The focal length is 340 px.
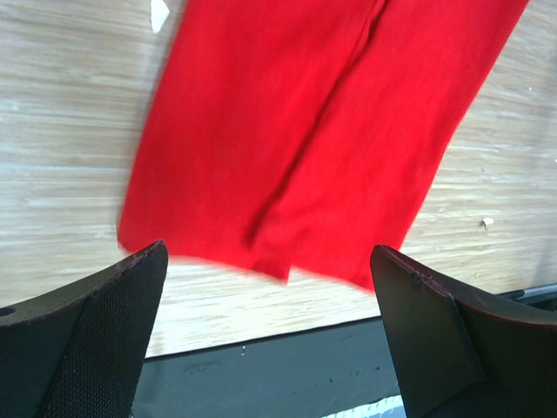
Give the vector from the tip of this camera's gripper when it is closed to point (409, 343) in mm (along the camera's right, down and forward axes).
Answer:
(46, 25, -38)

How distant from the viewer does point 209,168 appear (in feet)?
0.708

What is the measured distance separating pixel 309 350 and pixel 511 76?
299mm

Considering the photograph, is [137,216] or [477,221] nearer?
[137,216]

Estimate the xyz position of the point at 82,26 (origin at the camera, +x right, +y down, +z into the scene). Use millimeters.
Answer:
(-98, -92, 169)

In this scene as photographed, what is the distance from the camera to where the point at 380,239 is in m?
0.294

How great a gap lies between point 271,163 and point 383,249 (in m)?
0.115

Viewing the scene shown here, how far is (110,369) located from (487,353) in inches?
3.86

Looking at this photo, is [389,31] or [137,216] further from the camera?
[389,31]

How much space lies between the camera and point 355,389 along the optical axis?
0.347 metres

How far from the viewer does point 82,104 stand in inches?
7.06

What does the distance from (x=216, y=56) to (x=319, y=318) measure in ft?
0.732

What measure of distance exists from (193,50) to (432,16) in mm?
175

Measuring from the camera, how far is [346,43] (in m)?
0.225

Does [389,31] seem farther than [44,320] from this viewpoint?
Yes

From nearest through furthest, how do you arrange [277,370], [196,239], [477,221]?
[196,239], [277,370], [477,221]

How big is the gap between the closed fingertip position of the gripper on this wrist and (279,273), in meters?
0.121

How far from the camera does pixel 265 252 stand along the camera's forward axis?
0.254 metres

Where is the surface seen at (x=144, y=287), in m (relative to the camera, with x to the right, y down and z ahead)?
(-0.049, 0.028, 0.125)

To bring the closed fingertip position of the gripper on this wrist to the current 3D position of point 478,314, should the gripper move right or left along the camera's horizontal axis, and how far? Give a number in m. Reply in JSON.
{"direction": "right", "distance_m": 0.047}

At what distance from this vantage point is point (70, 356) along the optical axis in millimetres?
79

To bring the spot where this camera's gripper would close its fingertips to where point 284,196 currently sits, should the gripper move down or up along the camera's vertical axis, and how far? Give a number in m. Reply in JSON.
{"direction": "up", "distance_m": 0.029}

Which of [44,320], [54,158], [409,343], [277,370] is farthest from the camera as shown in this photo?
[277,370]

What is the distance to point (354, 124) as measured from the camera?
248 millimetres

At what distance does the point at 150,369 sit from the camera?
0.812ft

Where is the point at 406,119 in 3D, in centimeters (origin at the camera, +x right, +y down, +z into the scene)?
(9.9, -7.1, 26.5)

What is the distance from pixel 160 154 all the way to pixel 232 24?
0.279 ft
